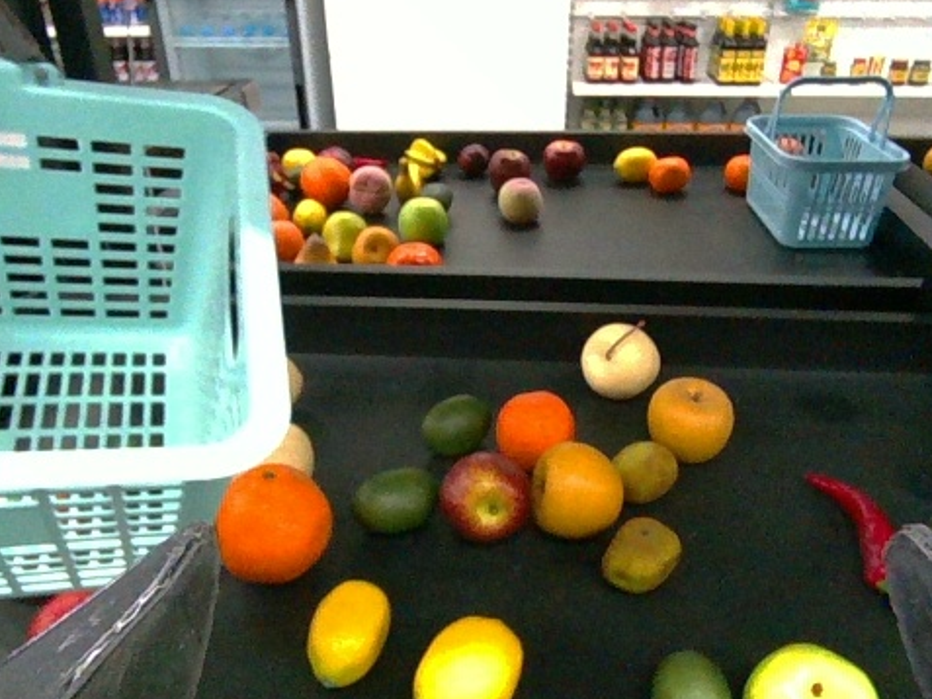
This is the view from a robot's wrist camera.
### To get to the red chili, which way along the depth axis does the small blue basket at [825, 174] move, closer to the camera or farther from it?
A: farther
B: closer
B

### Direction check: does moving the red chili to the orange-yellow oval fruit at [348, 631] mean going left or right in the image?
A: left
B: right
A

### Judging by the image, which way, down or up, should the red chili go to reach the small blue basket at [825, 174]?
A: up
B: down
A

